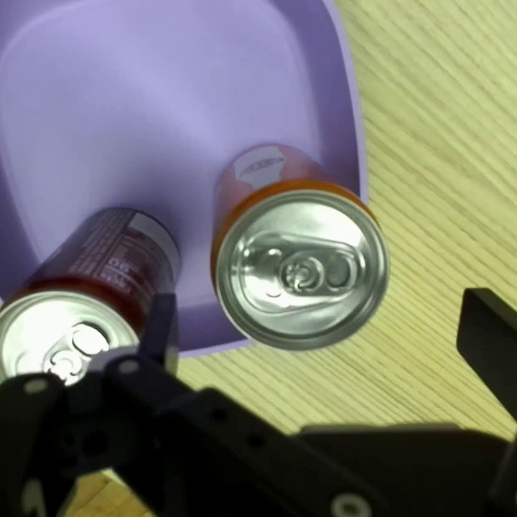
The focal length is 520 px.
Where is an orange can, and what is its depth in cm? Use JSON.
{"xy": [299, 252], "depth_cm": 15.8}
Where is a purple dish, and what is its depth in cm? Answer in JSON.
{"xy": [105, 98], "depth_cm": 24.8}
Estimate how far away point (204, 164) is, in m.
0.257
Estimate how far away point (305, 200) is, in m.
0.155
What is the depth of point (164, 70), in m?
0.244
